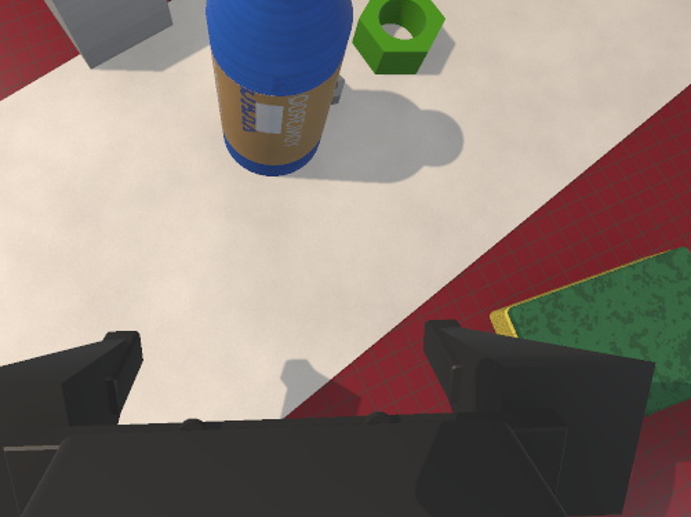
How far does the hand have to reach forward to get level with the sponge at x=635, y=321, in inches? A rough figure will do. 3 in
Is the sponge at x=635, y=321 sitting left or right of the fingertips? right
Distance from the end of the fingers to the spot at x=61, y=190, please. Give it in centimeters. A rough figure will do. 16 cm
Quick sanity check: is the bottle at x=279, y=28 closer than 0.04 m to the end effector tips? no
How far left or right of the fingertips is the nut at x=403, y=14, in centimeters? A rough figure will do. 7 cm to the right
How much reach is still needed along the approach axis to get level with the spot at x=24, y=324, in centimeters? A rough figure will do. 8 cm
